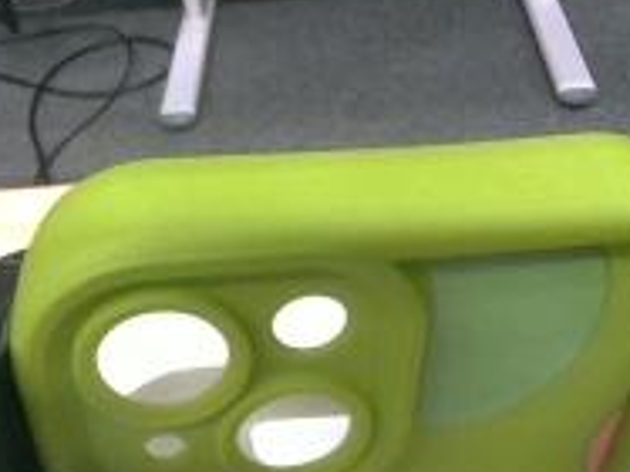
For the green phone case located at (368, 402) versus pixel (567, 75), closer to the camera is the green phone case located at (368, 402).
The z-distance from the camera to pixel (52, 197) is 36.1 cm.
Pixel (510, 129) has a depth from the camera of 134.7 cm.
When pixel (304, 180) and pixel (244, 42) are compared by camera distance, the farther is pixel (244, 42).
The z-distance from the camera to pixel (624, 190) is 7.2 cm.
